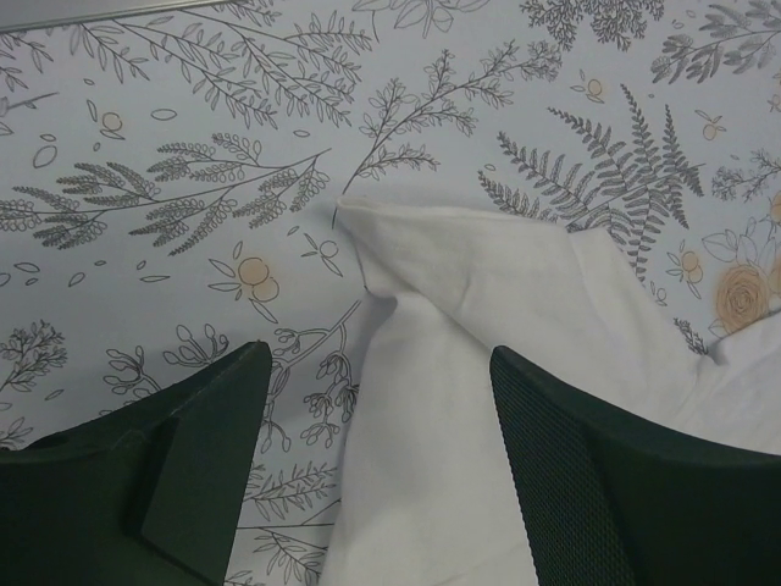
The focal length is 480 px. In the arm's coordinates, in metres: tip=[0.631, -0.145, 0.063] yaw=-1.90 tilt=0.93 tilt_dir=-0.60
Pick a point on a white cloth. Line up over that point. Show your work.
White cloth: pixel (478, 281)
Going straight down, the gripper lands at: (344, 344)
Error right in the image ≈ 0.048 m
Error up in the image ≈ 0.025 m
Image right, in the arm's axes = (cos(yaw), sin(yaw)) = (cos(-1.90), sin(-1.90)) = (-0.323, -0.946)
Image up, in the arm's axes = (-sin(yaw), cos(yaw)) = (0.946, -0.323)
Move = error right × image right + error up × image up = 0.048 × (-0.323, -0.946) + 0.025 × (0.946, -0.323) = (0.008, -0.053) m
Target = tip + move = (0.631, -0.145) + (0.008, -0.053) = (0.639, -0.198) m
Distance to move = √(0.008² + (-0.053)²) = 0.054 m
Lined up to begin with (within 0.02 m)? 0.054 ≥ 0.02, so no
